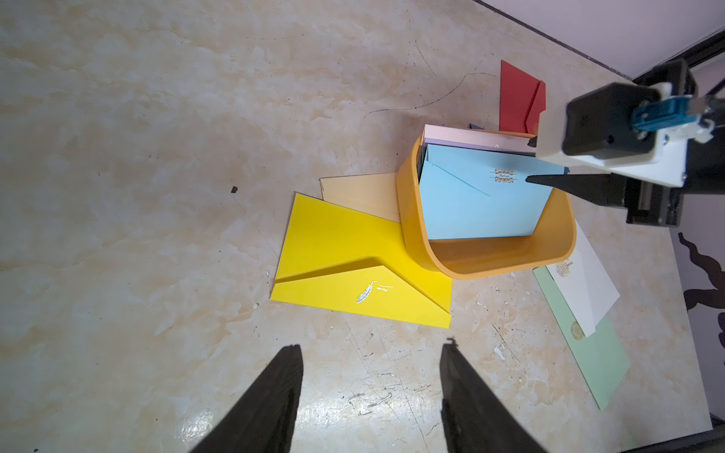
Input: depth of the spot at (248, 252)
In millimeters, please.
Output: 264 mm
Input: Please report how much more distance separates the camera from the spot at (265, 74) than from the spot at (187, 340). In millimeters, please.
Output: 74 mm
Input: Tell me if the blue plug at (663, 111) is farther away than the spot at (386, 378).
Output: no
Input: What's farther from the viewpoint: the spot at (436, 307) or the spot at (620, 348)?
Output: the spot at (620, 348)
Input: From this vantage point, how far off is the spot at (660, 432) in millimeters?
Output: 421 mm
